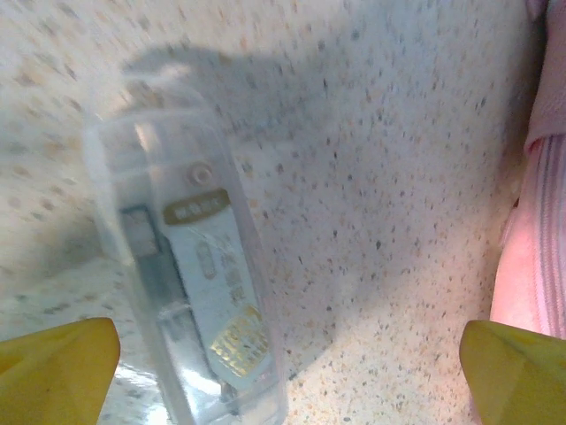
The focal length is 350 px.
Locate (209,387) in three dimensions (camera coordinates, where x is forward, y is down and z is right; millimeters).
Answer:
(121, 62, -26)

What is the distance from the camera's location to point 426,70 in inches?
6.70

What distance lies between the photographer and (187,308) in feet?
0.373

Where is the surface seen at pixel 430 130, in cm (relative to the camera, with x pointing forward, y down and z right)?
(17.7, -4.2, 7.6)

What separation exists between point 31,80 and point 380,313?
17.4 cm

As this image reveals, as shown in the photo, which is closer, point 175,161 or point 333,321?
point 175,161

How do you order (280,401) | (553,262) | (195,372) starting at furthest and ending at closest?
(553,262) → (280,401) → (195,372)

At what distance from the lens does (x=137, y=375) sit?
0.125 metres

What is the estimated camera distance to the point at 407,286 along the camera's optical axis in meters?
0.186

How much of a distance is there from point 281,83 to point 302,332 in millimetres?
108

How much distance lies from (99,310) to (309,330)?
89 mm

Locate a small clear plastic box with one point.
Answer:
(185, 283)

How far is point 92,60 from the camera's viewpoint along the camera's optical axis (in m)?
0.106

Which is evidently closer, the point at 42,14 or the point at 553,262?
the point at 42,14

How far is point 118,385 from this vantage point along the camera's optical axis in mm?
122

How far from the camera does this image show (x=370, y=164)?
0.532ft

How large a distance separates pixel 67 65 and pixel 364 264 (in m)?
0.143

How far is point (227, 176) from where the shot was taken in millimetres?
113
